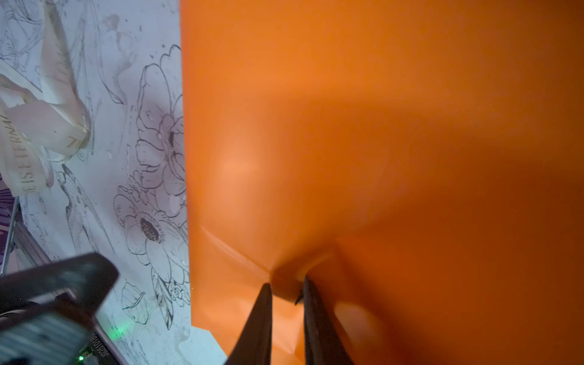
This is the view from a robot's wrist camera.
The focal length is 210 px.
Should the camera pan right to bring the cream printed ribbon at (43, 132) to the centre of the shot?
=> no
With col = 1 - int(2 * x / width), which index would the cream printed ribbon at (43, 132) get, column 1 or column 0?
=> column 1
